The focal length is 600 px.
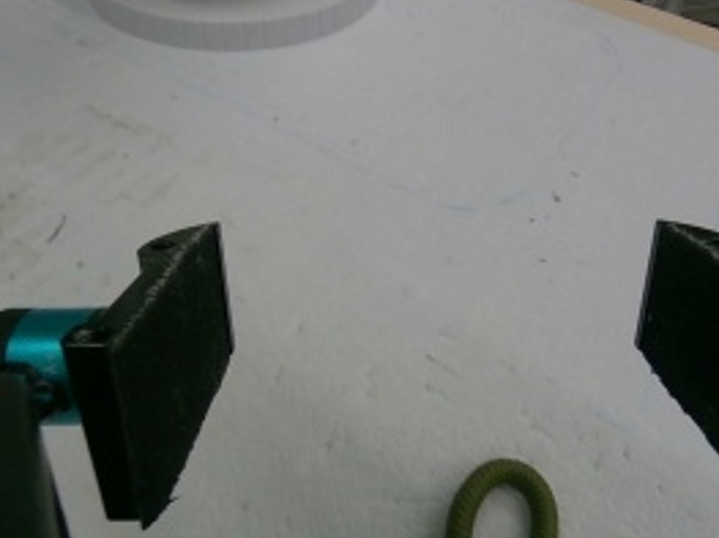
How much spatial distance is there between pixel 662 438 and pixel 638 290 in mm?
58

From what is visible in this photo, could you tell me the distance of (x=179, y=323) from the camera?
0.292ft

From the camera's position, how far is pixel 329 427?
173 millimetres

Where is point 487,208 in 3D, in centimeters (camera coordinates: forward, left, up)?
(23.4, -5.1, 2.4)

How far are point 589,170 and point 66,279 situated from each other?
0.683ft

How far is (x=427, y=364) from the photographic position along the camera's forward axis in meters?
0.187

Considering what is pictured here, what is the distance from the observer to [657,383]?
7.23 inches

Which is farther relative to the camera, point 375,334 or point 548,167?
point 548,167

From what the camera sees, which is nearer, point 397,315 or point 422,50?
point 397,315

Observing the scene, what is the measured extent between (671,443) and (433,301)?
0.280 ft

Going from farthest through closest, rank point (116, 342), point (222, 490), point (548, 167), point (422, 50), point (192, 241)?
point (422, 50) > point (548, 167) > point (222, 490) > point (192, 241) > point (116, 342)

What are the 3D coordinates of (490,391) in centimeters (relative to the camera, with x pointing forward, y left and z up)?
(18.1, -4.1, -3.8)

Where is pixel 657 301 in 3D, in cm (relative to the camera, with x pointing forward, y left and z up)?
(10.1, -5.2, -0.6)

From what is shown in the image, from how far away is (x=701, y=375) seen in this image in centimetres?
9.0

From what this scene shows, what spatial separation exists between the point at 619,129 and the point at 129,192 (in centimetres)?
21.5

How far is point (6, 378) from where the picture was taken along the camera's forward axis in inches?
2.83

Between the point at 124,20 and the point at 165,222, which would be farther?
the point at 124,20

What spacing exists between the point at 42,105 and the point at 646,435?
0.276m

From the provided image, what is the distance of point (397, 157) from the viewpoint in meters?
0.254

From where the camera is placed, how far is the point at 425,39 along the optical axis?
0.319 metres

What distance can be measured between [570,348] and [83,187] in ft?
0.628

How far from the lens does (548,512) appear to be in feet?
0.503

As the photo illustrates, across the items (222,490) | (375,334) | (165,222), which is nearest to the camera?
(222,490)
